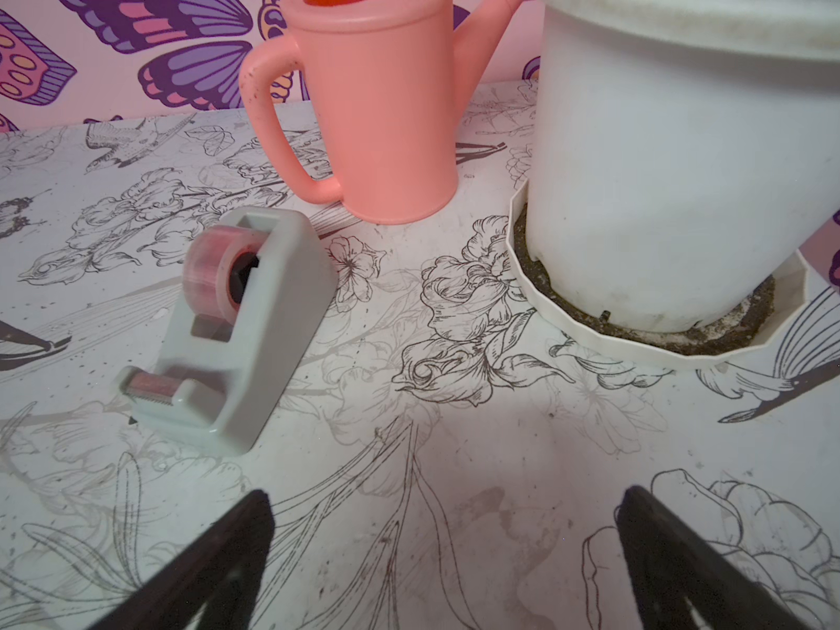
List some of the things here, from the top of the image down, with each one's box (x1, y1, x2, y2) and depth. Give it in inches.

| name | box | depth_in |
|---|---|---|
| pink watering can | [240, 0, 523, 224] | 7.7 |
| white plant pot | [507, 182, 808, 370] | 7.6 |
| gray tape dispenser | [115, 207, 338, 455] | 6.8 |

